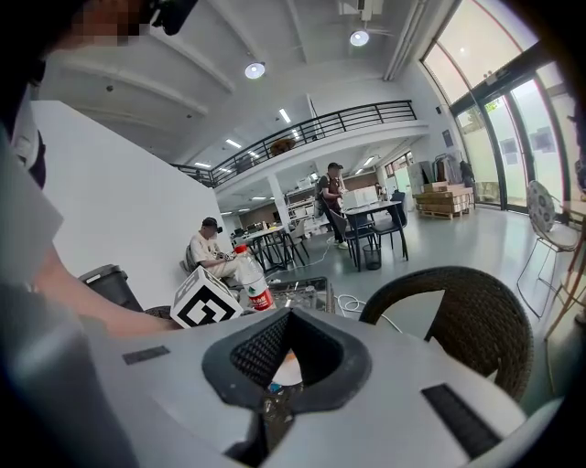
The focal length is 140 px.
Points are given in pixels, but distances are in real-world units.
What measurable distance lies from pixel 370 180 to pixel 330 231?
4040 millimetres

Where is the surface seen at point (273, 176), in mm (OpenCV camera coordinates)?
(-599, -1871, 3980)

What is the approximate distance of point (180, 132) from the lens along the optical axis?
3.807 meters

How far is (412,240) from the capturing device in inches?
72.00

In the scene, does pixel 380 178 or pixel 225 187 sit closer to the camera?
pixel 225 187

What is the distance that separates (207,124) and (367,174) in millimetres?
7384

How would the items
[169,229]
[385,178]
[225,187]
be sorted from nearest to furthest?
[169,229] → [225,187] → [385,178]

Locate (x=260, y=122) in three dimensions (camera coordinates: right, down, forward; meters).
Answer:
(-1.322, -4.704, 4.593)

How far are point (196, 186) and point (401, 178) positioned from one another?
700.9 cm

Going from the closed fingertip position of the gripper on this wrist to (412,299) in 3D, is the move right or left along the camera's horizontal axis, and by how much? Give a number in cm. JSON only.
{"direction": "right", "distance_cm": 108.0}

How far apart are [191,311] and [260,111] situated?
593.4 centimetres

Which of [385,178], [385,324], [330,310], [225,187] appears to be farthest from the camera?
[385,178]

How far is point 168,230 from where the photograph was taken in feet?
5.064

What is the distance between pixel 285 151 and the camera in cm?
412.6

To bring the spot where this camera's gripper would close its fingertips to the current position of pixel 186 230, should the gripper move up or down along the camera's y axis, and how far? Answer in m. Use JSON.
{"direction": "up", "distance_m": 0.170}

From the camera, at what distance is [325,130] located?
3.615 meters

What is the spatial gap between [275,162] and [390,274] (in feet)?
12.943

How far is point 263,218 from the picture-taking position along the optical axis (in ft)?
24.142

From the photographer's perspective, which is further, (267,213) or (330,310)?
(267,213)

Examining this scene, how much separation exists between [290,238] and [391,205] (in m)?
1.506

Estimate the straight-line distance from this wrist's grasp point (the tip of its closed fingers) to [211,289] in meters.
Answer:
0.101

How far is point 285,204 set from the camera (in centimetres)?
420.7

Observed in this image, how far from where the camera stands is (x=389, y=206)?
1329mm

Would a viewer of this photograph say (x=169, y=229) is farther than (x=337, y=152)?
No

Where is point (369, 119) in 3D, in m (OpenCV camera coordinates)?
(2.318, -3.616, 3.101)

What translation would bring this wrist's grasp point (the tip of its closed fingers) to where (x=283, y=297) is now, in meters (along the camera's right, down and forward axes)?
(-0.029, 0.169, 0.385)

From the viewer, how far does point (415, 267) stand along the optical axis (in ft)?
4.051
